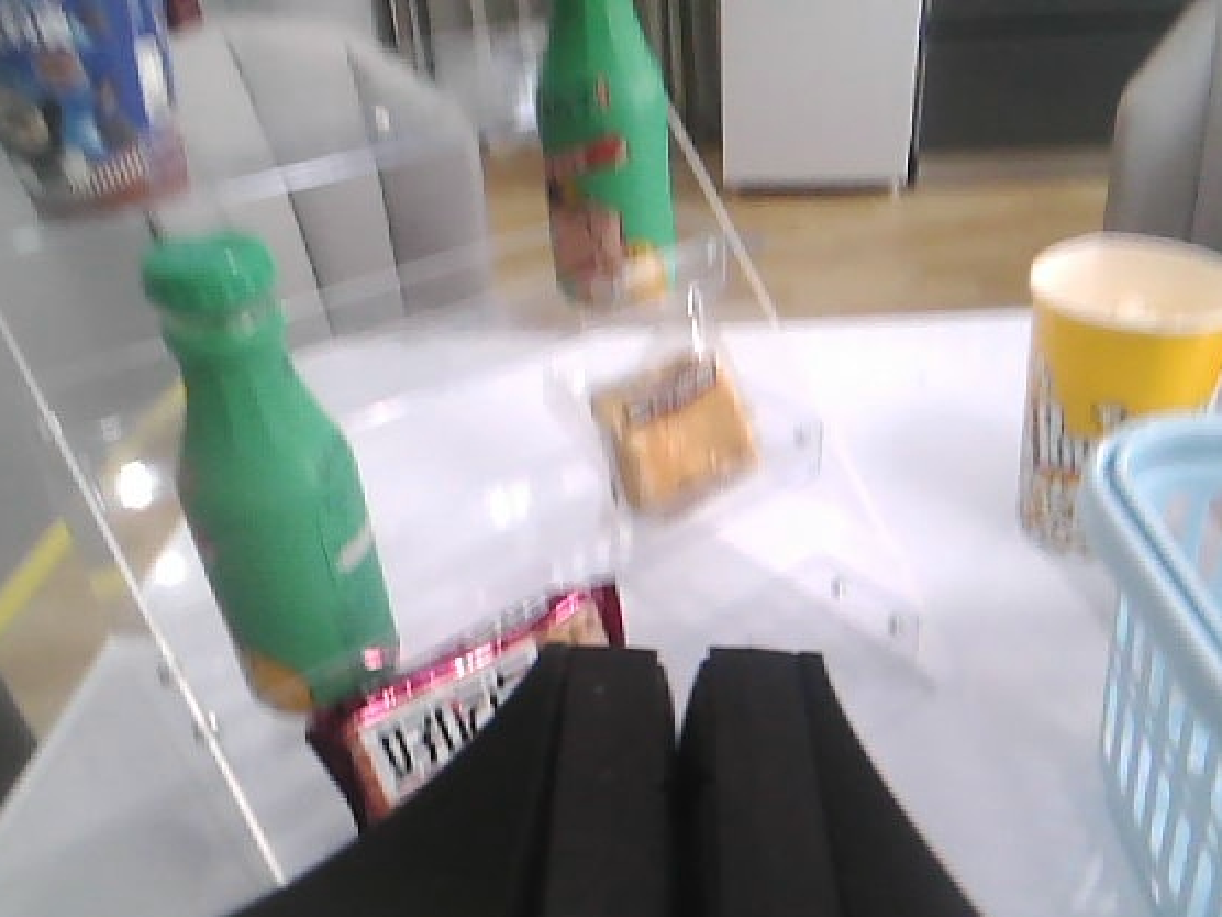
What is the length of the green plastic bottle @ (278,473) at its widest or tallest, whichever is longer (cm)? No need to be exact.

around 19 centimeters

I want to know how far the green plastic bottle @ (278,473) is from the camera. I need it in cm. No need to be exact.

Estimated at 40 centimeters.

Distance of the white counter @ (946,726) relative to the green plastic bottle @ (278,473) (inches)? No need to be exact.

~14 inches

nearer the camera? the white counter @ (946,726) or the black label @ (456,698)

the black label

